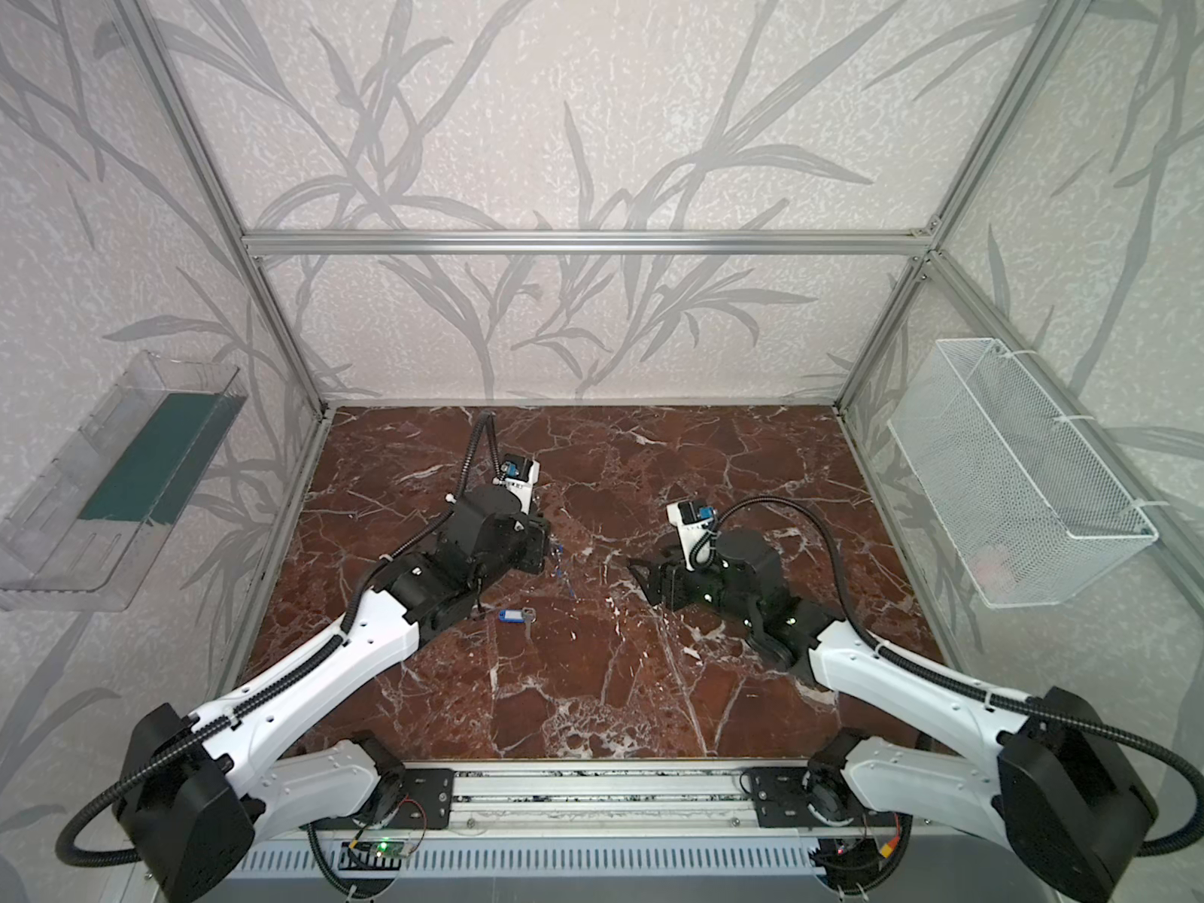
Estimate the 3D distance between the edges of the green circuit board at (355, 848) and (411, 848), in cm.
7.6
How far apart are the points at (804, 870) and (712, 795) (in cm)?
13.0
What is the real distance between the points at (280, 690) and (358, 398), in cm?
92.5
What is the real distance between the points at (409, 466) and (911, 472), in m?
0.900
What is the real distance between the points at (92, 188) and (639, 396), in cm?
98.6
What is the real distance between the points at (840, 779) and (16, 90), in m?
1.185
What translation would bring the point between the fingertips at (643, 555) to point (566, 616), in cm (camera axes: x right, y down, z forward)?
-11.5, 11.9, 9.4
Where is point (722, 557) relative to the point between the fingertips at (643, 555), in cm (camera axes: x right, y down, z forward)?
6.3, -3.2, -18.4
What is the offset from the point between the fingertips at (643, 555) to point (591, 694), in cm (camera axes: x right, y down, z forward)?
-7.7, 21.4, 1.4
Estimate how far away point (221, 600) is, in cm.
94.0
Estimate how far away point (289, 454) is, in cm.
118.7
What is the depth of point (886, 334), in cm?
110.9
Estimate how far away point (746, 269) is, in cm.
105.0
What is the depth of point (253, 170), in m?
0.891
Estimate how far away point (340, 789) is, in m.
0.588
